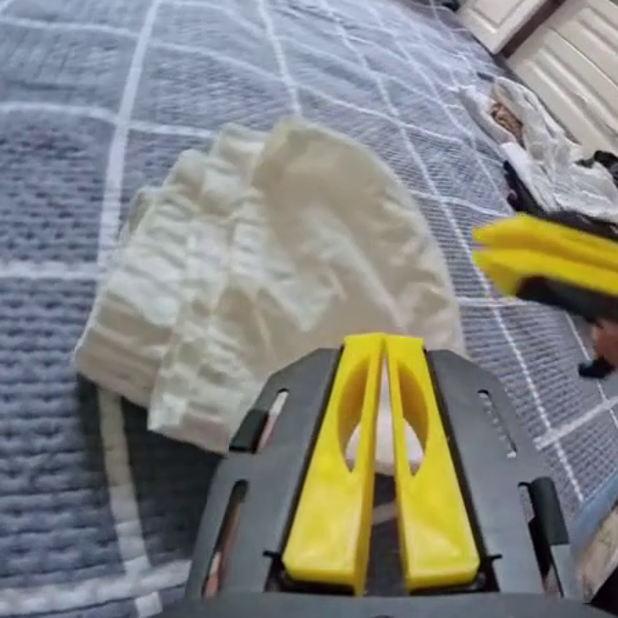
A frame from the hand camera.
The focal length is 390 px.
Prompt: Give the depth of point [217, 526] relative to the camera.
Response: Close to 0.068 m.

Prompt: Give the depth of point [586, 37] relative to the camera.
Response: Close to 0.919 m.

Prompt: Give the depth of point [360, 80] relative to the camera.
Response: Close to 0.538 m.

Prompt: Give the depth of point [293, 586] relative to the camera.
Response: Close to 0.060 m.

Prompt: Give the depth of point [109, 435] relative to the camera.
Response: Close to 0.159 m.

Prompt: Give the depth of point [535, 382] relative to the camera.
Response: Close to 0.334 m.

